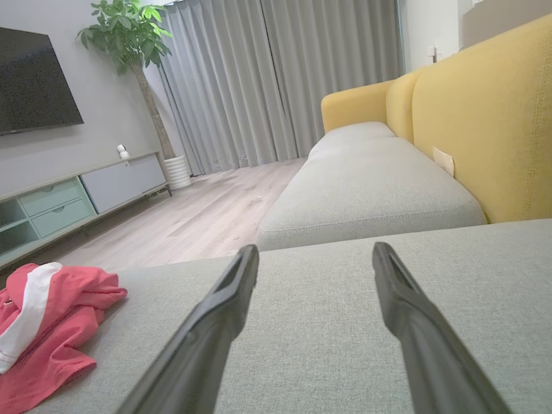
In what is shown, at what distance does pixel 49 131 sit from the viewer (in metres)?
2.537

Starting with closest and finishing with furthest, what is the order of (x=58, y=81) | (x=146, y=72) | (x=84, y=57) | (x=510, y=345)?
(x=510, y=345), (x=58, y=81), (x=84, y=57), (x=146, y=72)

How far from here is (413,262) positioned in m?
0.342

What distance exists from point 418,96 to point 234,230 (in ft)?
4.024

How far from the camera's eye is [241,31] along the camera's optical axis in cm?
357.0

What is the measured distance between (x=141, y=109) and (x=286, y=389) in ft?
12.892

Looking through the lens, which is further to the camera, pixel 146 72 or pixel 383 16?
pixel 146 72

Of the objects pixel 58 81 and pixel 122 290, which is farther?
pixel 58 81

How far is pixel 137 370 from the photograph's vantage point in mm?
293

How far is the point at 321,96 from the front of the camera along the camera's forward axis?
3574 millimetres

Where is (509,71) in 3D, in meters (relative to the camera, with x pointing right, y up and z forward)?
(0.435, 0.257, 0.491)

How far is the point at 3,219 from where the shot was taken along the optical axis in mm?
1915

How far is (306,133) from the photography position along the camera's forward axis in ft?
12.353

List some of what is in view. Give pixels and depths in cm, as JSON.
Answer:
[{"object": "TV cabinet", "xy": [47, 201], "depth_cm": 206.3}]

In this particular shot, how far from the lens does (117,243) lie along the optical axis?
2.099m

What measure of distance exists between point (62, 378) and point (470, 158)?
0.869 meters

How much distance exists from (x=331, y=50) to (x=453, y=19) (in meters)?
2.058

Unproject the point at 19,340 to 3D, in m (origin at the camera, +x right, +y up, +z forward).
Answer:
(-0.265, -0.138, 0.304)
